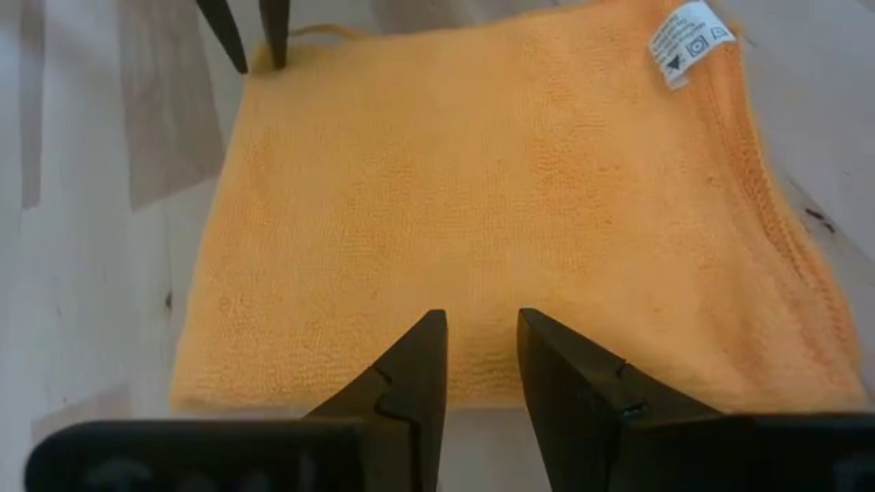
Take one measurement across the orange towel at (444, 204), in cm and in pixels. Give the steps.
Real span ≈ 19.6 cm
Opposite edges: (214, 203), (786, 206)
Span in pixels = √((786 - 214)² + (206 - 203)²) = 572 px
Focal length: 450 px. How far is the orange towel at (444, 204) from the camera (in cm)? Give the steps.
Depth = focal length · real span / span in pixels = 450 · 19.6 / 572 = 15.4 cm
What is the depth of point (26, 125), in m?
0.223
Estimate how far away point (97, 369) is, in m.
0.162
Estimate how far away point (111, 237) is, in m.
0.186
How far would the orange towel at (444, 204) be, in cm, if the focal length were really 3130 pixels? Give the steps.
Depth = focal length · real span / span in pixels = 3130 · 19.6 / 572 = 107.3 cm
